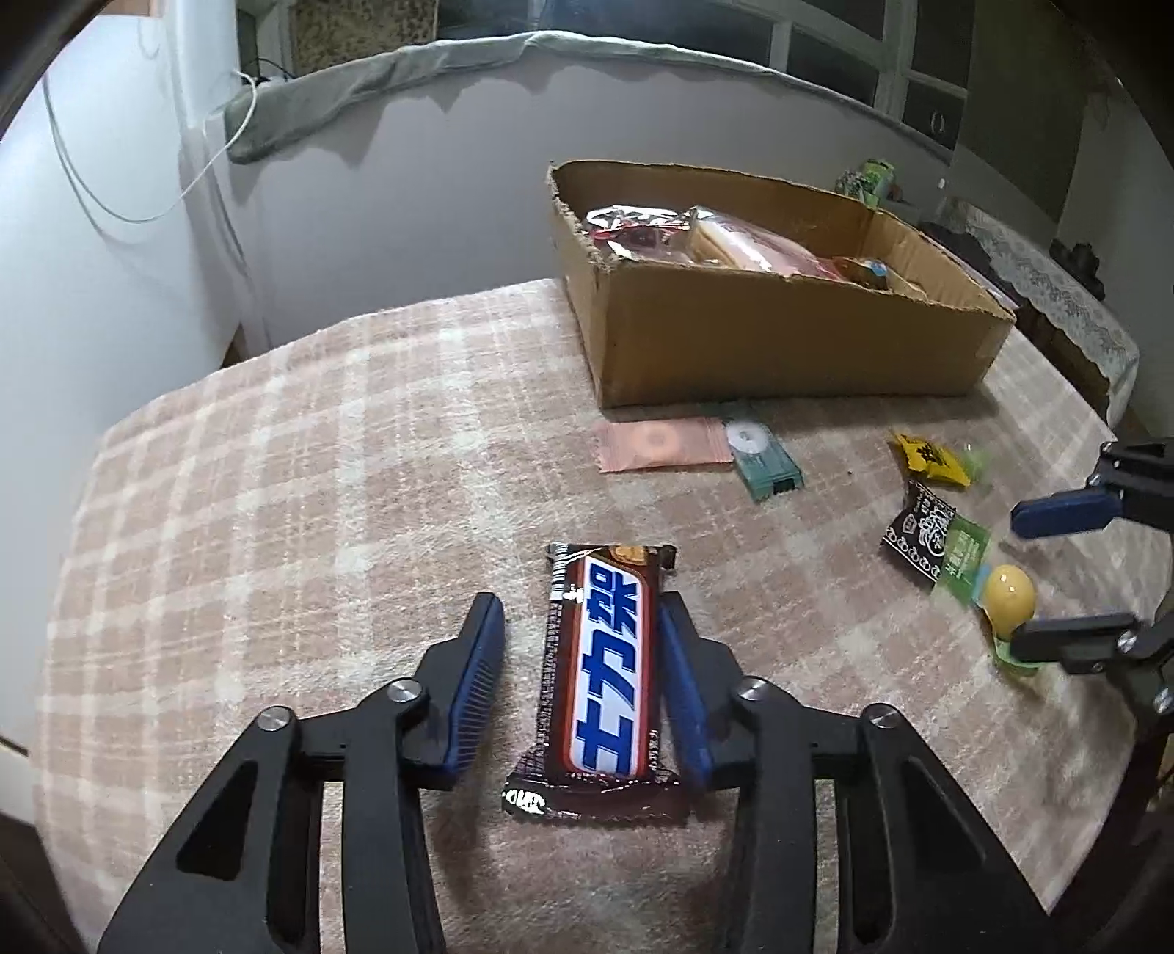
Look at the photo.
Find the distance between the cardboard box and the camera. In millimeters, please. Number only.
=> 148
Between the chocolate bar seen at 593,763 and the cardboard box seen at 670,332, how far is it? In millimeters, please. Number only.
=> 133
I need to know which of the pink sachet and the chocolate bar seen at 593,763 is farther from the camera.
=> pink sachet
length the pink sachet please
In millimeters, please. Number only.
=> 50
